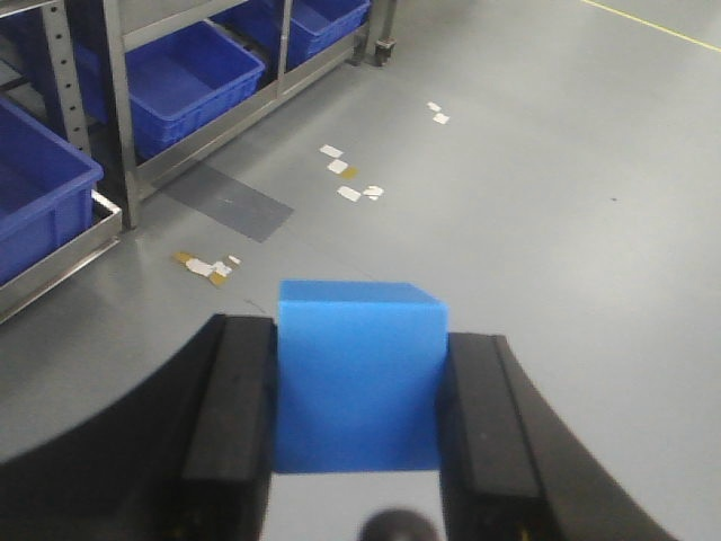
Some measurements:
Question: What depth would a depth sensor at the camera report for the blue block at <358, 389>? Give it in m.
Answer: 0.12 meters

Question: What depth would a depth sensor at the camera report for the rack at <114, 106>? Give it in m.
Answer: 1.23 meters

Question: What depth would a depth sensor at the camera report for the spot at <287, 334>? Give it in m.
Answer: 0.11 meters

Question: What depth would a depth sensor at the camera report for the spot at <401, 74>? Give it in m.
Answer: 2.20 meters

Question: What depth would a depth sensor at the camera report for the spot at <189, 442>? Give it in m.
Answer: 0.08 meters

